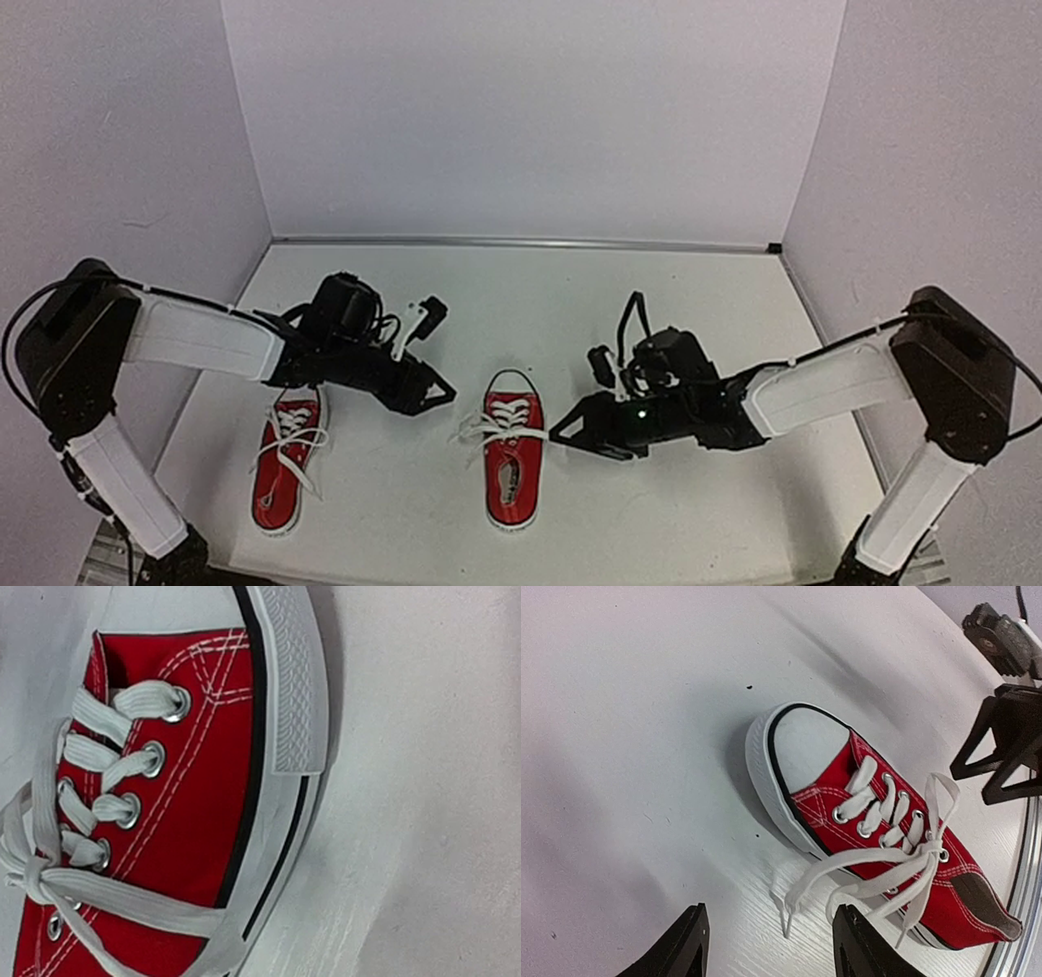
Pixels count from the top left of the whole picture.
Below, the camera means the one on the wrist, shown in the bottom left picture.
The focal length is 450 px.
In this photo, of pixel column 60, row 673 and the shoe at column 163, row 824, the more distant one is pixel column 60, row 673.
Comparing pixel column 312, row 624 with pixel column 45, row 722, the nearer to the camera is pixel column 312, row 624.
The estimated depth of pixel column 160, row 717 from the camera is 0.118 meters.
